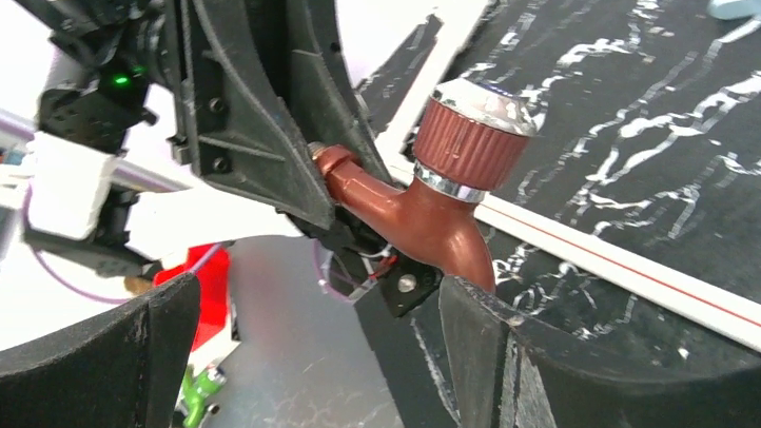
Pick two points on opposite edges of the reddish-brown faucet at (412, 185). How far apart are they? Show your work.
Actual size ~ 6.3 cm
Opposite edges: (394, 246), (443, 83)
Size in pixels = sqrt((443 - 394)**2 + (246 - 83)**2) = 170 px
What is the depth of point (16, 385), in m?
0.064
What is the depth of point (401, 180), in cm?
51.9
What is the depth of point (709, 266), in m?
0.299
